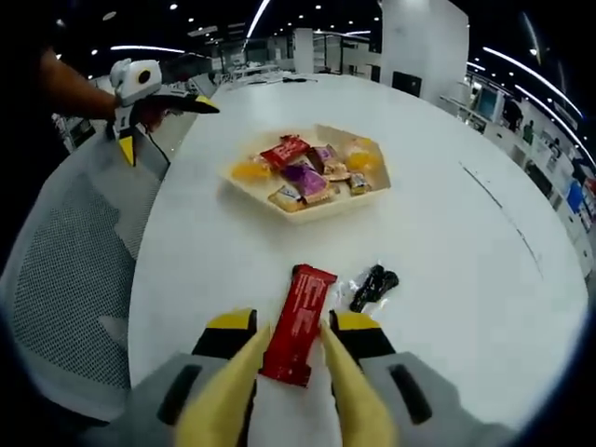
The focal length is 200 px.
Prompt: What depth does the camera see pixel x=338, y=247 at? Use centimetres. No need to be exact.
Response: 18 cm

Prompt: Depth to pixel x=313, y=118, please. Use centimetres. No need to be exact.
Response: 42 cm

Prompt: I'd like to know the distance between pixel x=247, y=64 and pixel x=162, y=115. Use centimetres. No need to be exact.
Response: 634 cm

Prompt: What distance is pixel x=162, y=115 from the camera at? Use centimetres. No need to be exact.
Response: 26 cm

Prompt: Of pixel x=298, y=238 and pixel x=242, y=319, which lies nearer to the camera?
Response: Pixel x=242, y=319

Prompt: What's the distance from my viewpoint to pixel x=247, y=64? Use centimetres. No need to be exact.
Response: 435 cm

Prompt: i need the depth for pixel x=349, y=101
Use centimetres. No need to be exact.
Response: 57 cm

